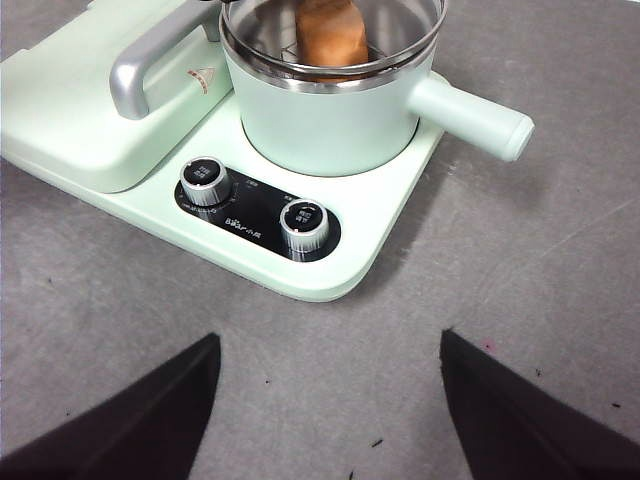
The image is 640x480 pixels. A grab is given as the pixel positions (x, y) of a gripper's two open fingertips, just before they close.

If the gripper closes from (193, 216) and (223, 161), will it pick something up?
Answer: No

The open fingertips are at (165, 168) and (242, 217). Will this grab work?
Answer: Yes

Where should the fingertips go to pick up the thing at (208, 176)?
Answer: [[196, 153], [220, 224]]

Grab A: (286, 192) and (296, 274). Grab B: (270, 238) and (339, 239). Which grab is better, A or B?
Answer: B

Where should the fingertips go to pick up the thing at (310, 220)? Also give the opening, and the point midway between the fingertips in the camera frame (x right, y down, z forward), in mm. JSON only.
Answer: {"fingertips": [[266, 232], [343, 227]], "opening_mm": 55, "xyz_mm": [-16, -6, 320]}

